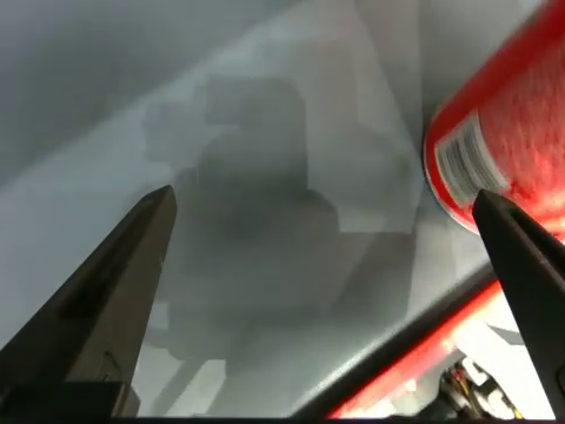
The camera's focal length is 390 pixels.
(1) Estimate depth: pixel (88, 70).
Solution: 174 millimetres.
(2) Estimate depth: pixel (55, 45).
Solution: 177 millimetres.
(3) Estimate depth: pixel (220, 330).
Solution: 153 millimetres.
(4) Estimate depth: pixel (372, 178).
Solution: 163 millimetres.
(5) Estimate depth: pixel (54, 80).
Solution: 174 millimetres.
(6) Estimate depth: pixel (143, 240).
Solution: 102 millimetres.
